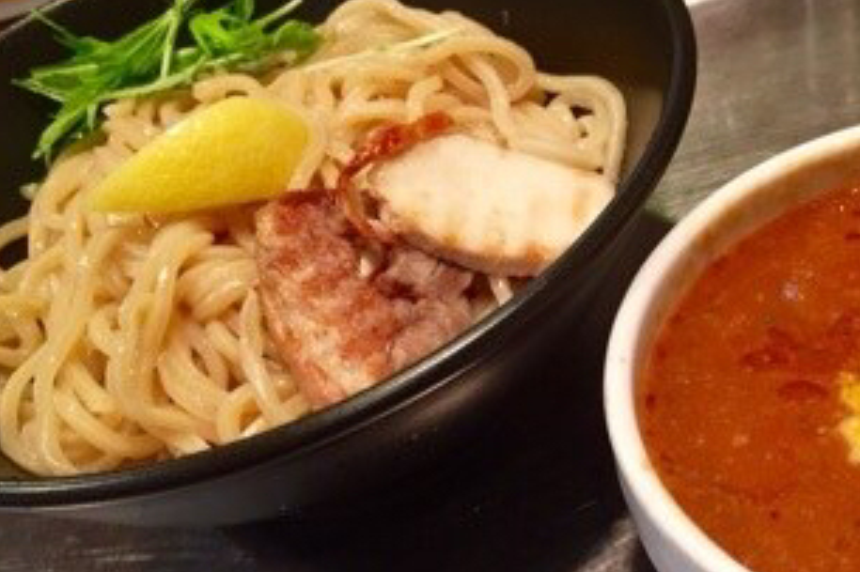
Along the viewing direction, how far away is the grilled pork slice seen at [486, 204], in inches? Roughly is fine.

That's 19 in.

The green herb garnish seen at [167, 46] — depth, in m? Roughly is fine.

It's about 0.56 m away.

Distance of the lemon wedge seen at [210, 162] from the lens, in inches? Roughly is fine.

It's 20 in away.

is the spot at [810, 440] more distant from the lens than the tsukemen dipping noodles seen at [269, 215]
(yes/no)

No.

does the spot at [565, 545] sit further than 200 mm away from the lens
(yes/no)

Yes.

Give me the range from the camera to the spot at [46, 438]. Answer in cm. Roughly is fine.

The spot at [46, 438] sits about 49 cm away.

